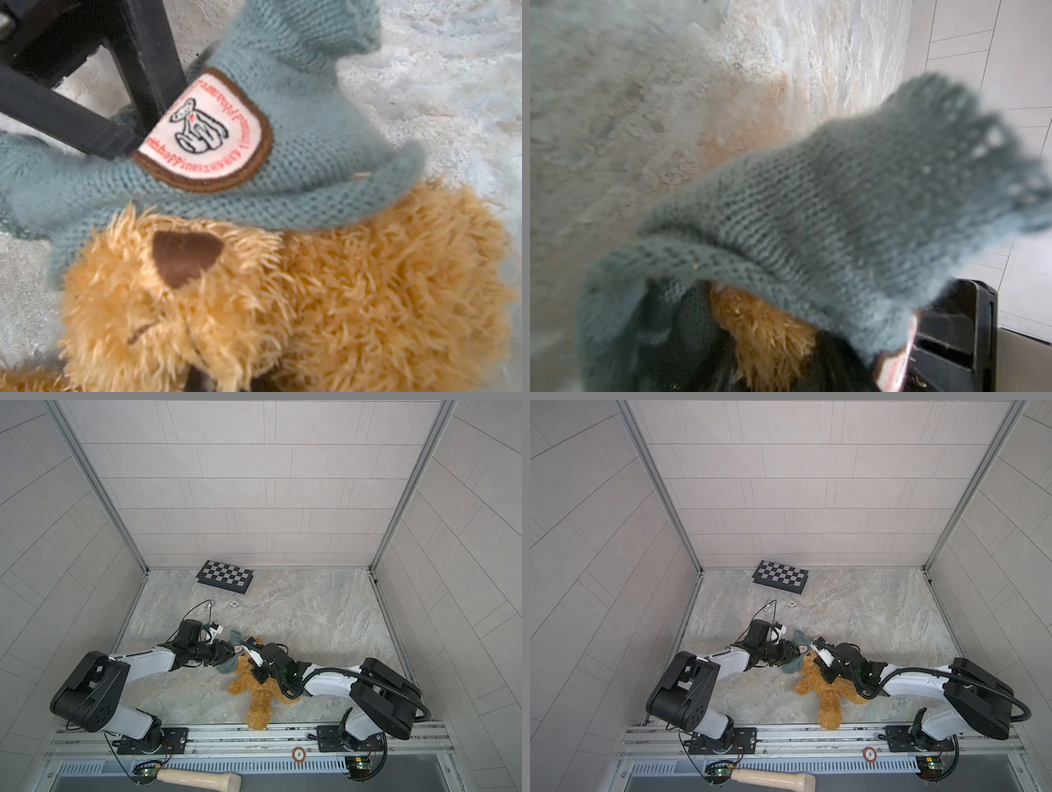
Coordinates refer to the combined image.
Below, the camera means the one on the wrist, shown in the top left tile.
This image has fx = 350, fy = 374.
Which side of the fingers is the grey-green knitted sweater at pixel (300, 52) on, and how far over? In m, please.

right 0.023 m

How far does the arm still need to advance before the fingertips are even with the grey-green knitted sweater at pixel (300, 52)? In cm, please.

3.0 cm

